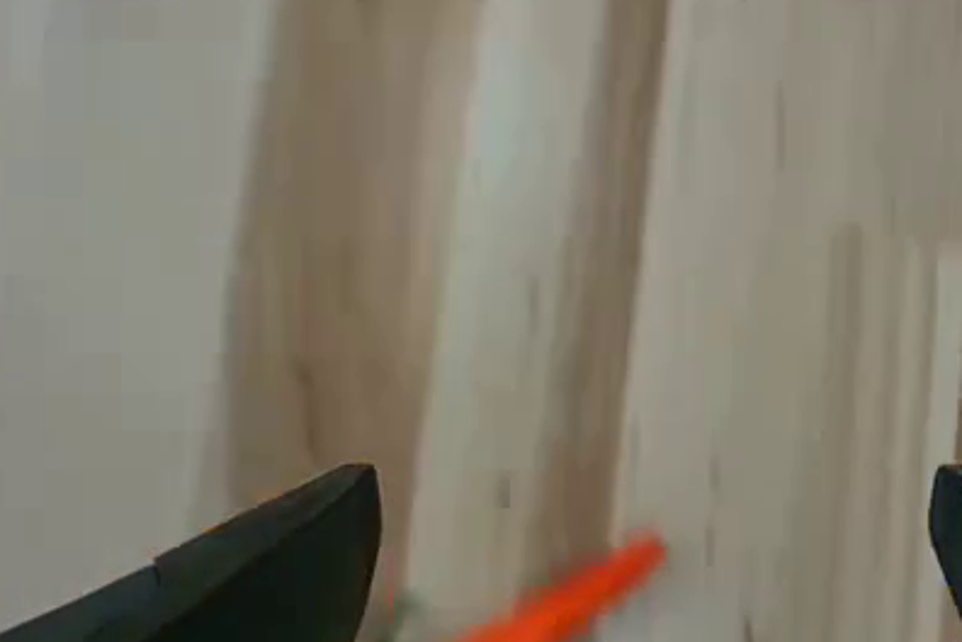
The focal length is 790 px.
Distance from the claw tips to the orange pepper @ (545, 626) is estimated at 6.8 cm.
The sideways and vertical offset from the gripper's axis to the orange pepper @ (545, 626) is 2.0 cm left and 5.1 cm down.
